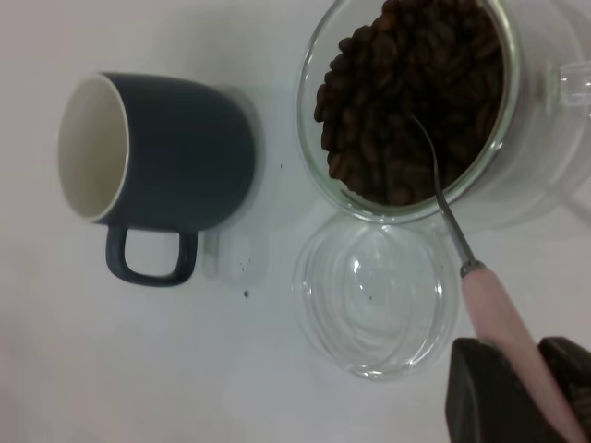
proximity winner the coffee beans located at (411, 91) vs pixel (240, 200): the coffee beans located at (411, 91)
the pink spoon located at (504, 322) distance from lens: 0.131 m
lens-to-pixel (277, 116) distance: 0.341 m
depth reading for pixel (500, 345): 0.126 m
